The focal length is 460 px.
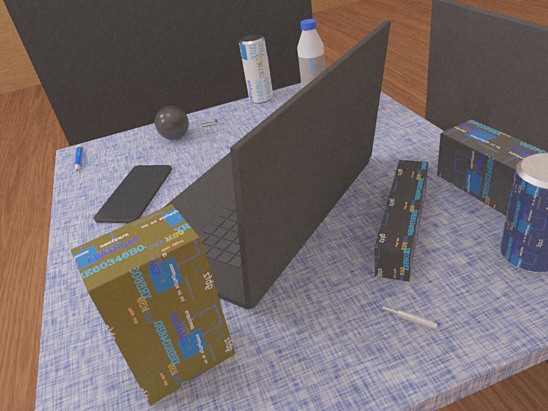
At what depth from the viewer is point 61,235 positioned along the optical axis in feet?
2.324

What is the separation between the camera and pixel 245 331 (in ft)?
1.680

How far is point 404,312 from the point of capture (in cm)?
49.2

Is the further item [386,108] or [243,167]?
[386,108]

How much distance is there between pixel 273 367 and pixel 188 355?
0.289 feet

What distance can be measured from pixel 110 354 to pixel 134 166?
0.405 metres

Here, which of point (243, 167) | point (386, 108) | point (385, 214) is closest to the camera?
point (243, 167)

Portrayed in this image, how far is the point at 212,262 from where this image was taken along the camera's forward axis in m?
0.594

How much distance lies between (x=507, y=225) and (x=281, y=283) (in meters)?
0.268

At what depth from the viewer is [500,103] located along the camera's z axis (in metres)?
0.974

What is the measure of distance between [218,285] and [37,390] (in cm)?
22.0

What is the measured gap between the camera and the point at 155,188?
2.507ft

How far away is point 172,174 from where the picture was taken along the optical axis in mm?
810

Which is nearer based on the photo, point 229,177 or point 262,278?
point 262,278

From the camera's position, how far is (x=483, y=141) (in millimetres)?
619

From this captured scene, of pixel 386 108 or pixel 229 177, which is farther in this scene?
pixel 386 108

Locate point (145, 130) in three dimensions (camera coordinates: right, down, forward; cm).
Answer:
(-27.1, -15.8, 97.2)

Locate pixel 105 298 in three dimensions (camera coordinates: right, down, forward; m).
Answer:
(-0.135, 0.074, 0.368)

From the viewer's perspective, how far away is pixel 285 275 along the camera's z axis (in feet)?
1.877

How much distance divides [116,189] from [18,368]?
84.4cm

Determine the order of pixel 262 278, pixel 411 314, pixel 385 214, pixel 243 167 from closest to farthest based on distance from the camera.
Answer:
1. pixel 243 167
2. pixel 411 314
3. pixel 262 278
4. pixel 385 214

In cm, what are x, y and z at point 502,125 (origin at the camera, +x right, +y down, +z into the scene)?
(49.1, -17.1, 98.8)

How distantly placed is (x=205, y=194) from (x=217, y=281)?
19.8 centimetres
